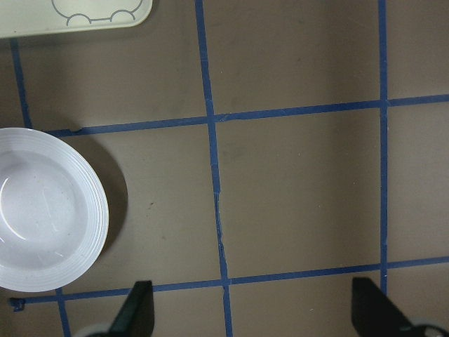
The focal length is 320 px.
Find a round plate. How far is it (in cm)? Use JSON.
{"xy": [55, 215], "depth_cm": 45.4}
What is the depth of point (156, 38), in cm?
42.3
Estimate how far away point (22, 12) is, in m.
0.409
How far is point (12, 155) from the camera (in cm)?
41.8
